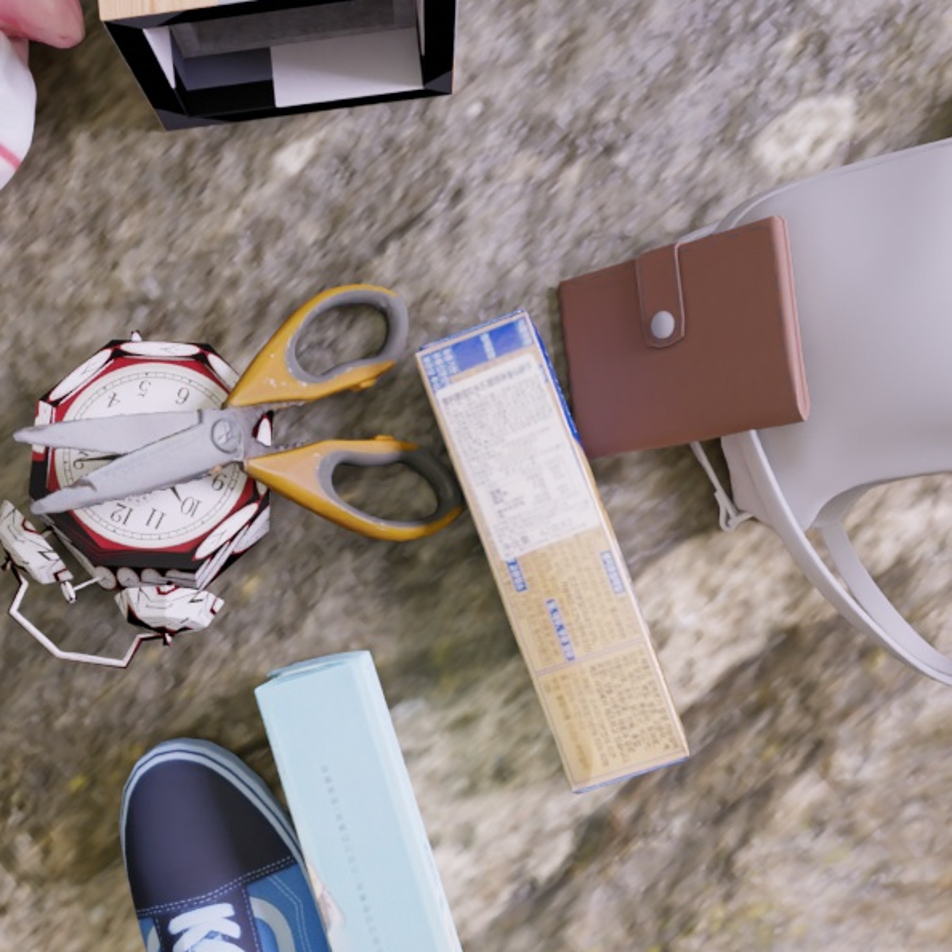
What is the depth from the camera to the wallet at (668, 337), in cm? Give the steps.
Edge pixels: (565, 355), (797, 320)
Real size across the view ~ 10.3 cm
Size in the image = sqrt((797 - 565)**2 + (355 - 320)**2) = 235 px
Focal length ~ 1470 px
Depth = focal length * real size / size in the image = 1470 * 10.3 / 235 = 64.4 cm
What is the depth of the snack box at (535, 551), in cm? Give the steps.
Edge pixels: (471, 328), (633, 774)
Real size across the view ~ 21.2 cm
Size in the image = sqrt((633 - 471)**2 + (774 - 328)**2) = 475 px
Depth = focal length * real size / size in the image = 1470 * 21.2 / 475 = 65.6 cm
